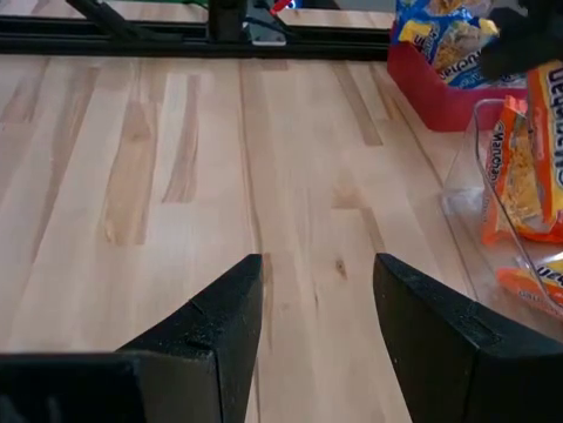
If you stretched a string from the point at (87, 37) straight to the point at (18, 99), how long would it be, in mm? 139mm
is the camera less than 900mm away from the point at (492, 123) yes
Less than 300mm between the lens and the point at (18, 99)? no
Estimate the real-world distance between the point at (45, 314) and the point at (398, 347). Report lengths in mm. 292mm
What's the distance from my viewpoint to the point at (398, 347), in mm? 88mm
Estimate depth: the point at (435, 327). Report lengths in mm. 70mm
